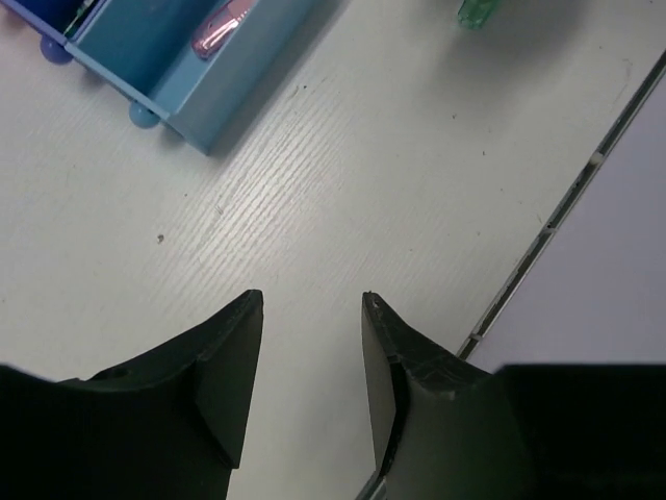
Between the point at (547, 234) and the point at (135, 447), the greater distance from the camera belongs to the point at (547, 234).
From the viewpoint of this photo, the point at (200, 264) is 29.8 cm away.
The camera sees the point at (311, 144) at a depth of 30.2 cm.
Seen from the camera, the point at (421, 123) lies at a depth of 30.3 cm.
